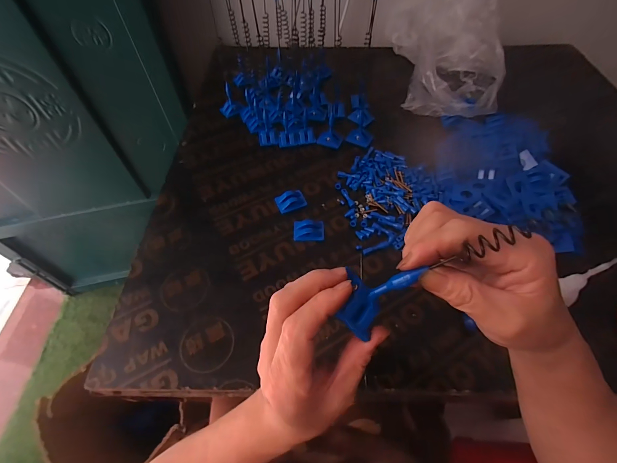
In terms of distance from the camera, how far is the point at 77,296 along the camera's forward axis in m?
1.239

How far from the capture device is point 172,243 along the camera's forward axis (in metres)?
0.435

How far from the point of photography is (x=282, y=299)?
192 millimetres

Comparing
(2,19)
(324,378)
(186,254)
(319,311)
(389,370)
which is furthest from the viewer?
(2,19)

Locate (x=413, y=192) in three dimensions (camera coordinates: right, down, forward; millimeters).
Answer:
(166, -62, 480)

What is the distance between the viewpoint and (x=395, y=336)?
35.8 cm

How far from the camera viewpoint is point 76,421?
71.6 cm

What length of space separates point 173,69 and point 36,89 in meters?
0.289

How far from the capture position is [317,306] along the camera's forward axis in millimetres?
185

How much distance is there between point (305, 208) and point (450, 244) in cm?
31.7

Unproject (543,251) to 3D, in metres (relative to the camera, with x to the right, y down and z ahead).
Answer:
(0.135, 0.011, 0.173)

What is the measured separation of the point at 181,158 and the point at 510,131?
1.959 ft

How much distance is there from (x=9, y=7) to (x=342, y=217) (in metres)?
0.719

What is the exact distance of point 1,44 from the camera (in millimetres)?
596

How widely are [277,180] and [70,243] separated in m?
1.082

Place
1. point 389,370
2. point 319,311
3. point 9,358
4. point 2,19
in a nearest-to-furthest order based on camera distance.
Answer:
1. point 319,311
2. point 389,370
3. point 2,19
4. point 9,358

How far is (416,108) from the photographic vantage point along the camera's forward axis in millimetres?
604

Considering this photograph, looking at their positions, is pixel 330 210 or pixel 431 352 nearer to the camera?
pixel 431 352

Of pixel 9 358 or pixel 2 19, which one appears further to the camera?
pixel 9 358

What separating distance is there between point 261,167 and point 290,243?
16.9 centimetres

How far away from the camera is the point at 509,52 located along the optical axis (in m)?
0.866

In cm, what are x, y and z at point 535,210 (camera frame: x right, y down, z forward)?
(33.6, -3.1, 44.5)

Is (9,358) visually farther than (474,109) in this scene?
Yes
